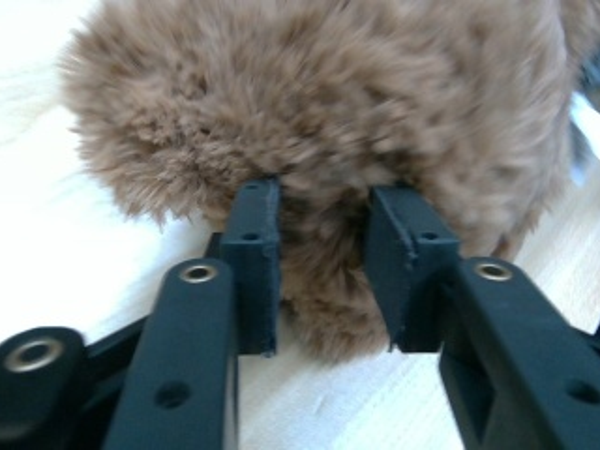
Distance between the spot at (231, 165) and the spot at (34, 344) please
Use mm. Reply in plain English.
Roughly 58 millimetres.

how much behind the spot at (34, 344) is the spot at (51, 21)
Use mm. Reply in plain English.
Looks like 165 millimetres.

What's the length of the vector from the spot at (492, 190) to the spot at (51, 21), in mm? Reply in plain English.
That's roughly 247 millimetres.

Give the depth of the spot at (385, 154) relative to the camera. Use mm. Reply in plain English.
It's about 99 millimetres away.

